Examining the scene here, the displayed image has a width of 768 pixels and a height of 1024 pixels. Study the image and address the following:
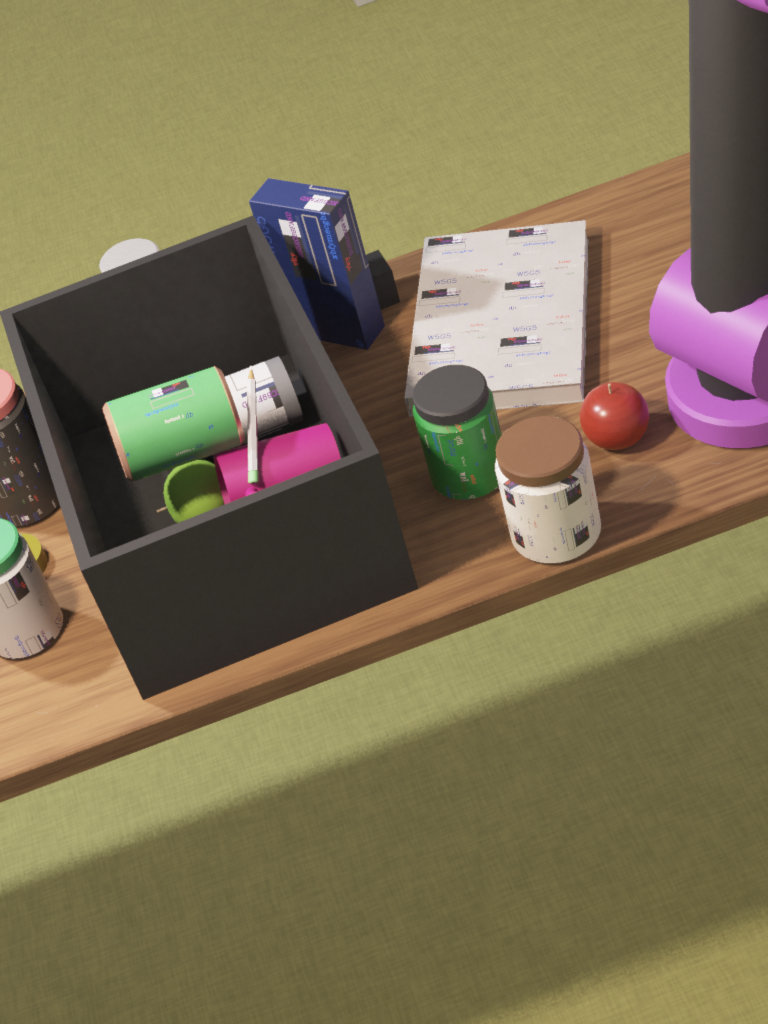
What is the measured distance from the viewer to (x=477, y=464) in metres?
1.645

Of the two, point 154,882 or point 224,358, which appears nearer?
point 224,358

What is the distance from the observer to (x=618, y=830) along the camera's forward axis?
2254mm

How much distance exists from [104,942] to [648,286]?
1.084 metres

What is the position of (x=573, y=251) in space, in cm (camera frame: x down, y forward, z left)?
(-26.5, 186.1, -19.3)

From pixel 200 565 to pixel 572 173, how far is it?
187.5cm

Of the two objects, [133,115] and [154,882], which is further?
[133,115]

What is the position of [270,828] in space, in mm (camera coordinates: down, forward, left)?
(409, 2364, 147)

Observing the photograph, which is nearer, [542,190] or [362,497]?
[362,497]

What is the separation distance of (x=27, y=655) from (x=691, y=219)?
2.303 feet

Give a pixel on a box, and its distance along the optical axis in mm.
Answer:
(321, 258), 1789 mm

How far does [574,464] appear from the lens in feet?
5.034

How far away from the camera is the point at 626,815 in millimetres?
2267

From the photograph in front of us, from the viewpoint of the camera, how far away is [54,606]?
1.654 metres

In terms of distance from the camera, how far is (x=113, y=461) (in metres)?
1.816

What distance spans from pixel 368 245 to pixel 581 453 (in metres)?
1.707

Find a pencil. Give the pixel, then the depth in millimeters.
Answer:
(252,429), 1624 millimeters

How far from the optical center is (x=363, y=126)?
3.446 metres

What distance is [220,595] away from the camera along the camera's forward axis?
60.73 inches
